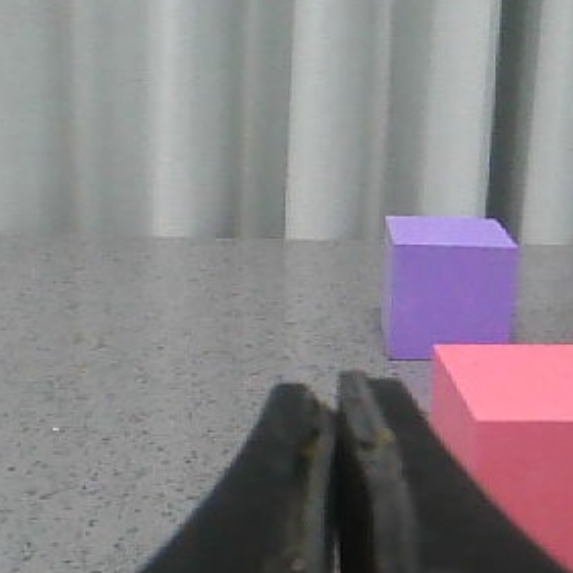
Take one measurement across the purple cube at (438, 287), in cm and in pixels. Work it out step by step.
Physical size ≈ 6.3 cm
Edges: (386, 287), (514, 287)
Size in the image = 514 - 386 = 128 px
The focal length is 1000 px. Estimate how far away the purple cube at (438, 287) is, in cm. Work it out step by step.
Distance = focal length · physical size / size in the image = 1000 · 6.3 / 128 = 49.2 cm
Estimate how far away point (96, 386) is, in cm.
45.3
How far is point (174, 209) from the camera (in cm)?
71.6
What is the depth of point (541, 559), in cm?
7.8
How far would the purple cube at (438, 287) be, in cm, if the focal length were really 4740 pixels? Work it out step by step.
Distance = focal length · physical size / size in the image = 4740 · 6.3 / 128 = 233.3 cm
